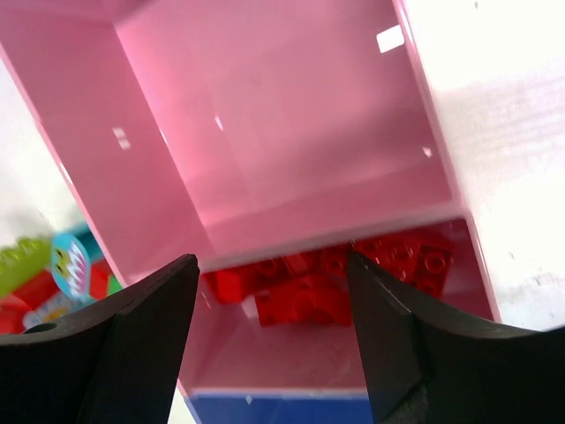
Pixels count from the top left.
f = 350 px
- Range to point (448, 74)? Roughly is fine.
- Close to 6 inches.
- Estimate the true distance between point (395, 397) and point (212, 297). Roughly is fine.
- I'd say 6 inches.
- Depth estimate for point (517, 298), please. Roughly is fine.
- Approximately 7 inches.
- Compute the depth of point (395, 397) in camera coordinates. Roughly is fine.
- I'd estimate 3 inches.
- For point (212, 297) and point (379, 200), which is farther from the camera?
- Point (212, 297) is deeper.
